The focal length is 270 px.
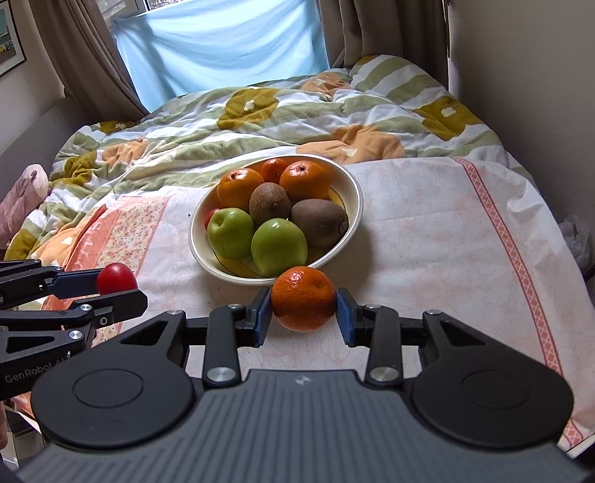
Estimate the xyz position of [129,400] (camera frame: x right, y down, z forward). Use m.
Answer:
(-0.035, 0.036, 0.041)

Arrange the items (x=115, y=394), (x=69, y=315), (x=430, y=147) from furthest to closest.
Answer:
(x=430, y=147), (x=69, y=315), (x=115, y=394)

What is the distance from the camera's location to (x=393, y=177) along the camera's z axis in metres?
0.36

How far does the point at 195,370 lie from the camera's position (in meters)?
0.23

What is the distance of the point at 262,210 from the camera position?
27.9 centimetres

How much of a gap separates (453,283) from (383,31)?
46.94 inches

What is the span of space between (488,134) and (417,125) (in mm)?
215

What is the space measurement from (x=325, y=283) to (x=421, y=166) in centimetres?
30.1

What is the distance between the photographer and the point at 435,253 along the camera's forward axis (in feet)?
0.88

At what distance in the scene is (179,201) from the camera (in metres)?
0.41

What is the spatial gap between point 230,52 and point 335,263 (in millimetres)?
1492

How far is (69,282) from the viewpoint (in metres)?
0.16

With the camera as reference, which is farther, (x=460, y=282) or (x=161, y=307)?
(x=161, y=307)

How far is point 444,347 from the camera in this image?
0.214 ft

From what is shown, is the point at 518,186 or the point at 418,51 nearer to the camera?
the point at 518,186

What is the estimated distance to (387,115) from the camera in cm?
75.8

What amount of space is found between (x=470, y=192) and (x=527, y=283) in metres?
0.14

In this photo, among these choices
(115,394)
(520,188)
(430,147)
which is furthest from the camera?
(430,147)

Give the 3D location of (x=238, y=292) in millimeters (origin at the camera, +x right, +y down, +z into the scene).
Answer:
(-65, 68, 282)

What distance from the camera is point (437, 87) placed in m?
0.84

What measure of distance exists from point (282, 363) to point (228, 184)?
0.688 feet

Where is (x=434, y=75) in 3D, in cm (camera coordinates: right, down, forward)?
(69.4, -79.2, 115.7)

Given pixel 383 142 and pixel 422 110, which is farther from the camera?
pixel 422 110
